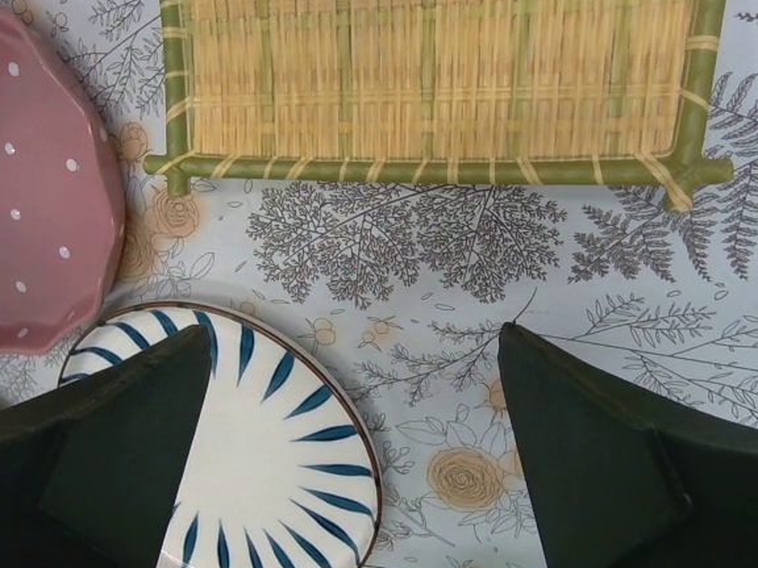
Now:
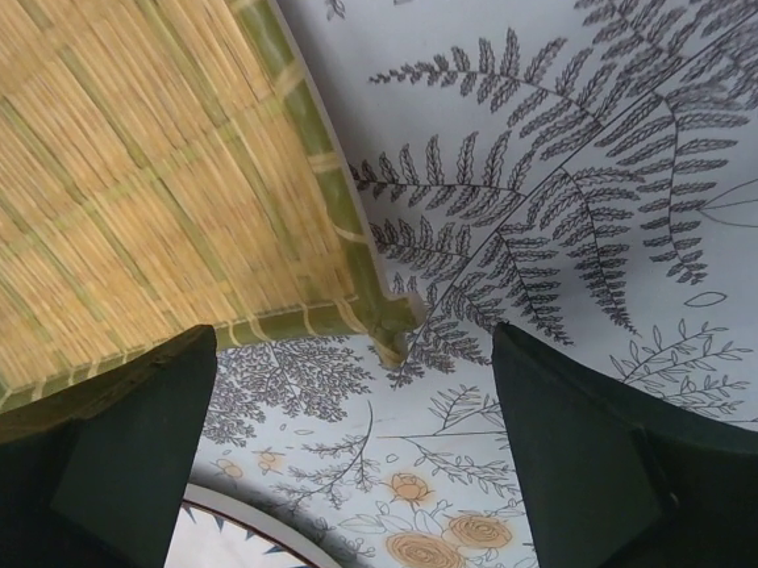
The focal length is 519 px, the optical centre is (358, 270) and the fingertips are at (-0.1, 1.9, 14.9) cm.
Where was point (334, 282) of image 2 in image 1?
[648, 140]
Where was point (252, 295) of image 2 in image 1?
[539, 139]
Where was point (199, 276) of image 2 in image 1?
[493, 109]
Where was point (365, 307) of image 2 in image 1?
[679, 159]
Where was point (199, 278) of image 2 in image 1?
[492, 111]
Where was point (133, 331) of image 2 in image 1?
[371, 142]
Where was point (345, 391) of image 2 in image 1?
[521, 272]
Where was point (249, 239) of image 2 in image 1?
[575, 90]
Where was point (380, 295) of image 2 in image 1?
[700, 153]
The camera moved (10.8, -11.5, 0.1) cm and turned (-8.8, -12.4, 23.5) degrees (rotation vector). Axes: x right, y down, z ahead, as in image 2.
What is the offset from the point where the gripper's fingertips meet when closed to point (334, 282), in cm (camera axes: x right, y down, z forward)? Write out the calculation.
Same point in image 1: (648, 140)
Lens distortion: small
Without the rotation = (648, 140) rotated by (8.8, 12.4, -23.5) degrees = (728, -135)
Disparity in y = -135 - 282 = -417 px
Pixels from centre = -135 - 270 = -405 px
Depth = (focal length × move down - pixels from centre × move ahead) / disparity = (519 × (-11.5) - (-405) × 0.1) / (-417) = (-5968.5 - (-40.5)) / (-417) = -5928 / (-417) = 14.2 cm
Right of the camera = (x - centre x) × depth / focal length = (334 - 358) × 14.2 / 519 = -0.7 cm
Down from the camera = (y - centre y) × depth / focal length = (282 - 270) × 14.2 / 519 = 0.3 cm
Offset = (right, down, depth) - fingertips = (-0.7, 0.3, 14.2) - (-0.1, 1.9, 14.9) = (-0.6, -1.6, -0.7) cm
If I closed now, would that point be between the fingertips? maybe
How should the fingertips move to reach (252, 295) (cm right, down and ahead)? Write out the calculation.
Same point in image 1: (539, 139)
Lens distortion: small
Without the rotation = (539, 139) rotated by (8.8, 12.4, -23.5) degrees = (592, -64)
Disparity in y = -64 - 295 = -359 px
Pixels from centre = -64 - 270 = -334 px
Depth = (focal length × move down - pixels from centre × move ahead) / disparity = (519 × (-11.5) - (-334) × 0.1) / (-359) = (-5968.5 - (-33.4)) / (-359) = -5935.1 / (-359) = 16.5 cm
Right of the camera = (x - centre x) × depth / focal length = (252 - 358) × 16.5 / 519 = -3.4 cm
Down from the camera = (y - centre y) × depth / focal length = (295 - 270) × 16.5 / 519 = 0.8 cm
Offset = (right, down, depth) - fingertips = (-3.4, 0.8, 16.5) - (-0.1, 1.9, 14.9) = (-3.3, -1.1, 1.6) cm
If I closed now, would that point be between the fingertips? no
